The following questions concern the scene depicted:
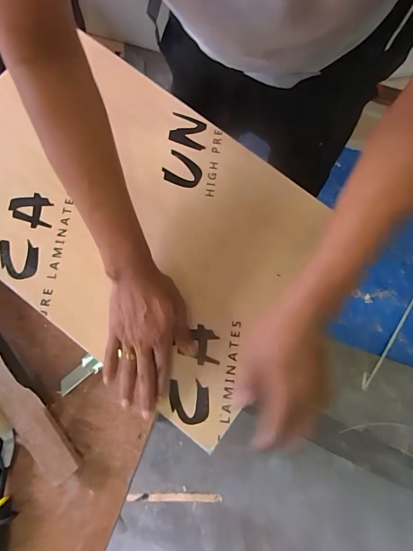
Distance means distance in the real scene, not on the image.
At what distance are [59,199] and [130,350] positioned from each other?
0.234m

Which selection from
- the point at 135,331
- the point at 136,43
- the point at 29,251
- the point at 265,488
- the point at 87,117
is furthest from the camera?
the point at 265,488

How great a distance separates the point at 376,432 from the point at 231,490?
1.725ft

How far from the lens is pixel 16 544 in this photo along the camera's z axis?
0.460 metres

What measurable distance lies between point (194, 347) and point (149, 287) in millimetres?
101

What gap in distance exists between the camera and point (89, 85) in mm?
338

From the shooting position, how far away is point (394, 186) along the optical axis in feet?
1.024

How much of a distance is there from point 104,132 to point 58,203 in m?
0.159

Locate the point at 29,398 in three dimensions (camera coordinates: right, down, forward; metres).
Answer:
(-0.229, 0.153, 0.455)

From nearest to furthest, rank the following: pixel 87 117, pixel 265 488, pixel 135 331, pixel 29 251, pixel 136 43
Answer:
pixel 87 117 < pixel 135 331 < pixel 29 251 < pixel 136 43 < pixel 265 488

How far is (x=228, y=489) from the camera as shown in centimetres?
119.4

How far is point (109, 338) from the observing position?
1.465 feet

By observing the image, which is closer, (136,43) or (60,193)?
(60,193)

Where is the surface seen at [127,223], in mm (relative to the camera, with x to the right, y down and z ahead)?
(-95, -65, 399)

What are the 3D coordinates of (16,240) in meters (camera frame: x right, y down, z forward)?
(-0.265, -0.053, 0.468)

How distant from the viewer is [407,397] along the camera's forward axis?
127.7cm

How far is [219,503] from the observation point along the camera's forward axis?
119.3 cm

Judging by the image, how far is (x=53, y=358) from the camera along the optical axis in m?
0.489

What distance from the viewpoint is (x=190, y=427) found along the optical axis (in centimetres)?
45.7

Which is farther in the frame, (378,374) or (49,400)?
(378,374)

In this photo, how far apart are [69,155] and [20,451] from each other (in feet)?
1.292

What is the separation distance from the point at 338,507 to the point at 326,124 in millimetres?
1147

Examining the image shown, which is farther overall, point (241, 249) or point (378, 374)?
point (378, 374)
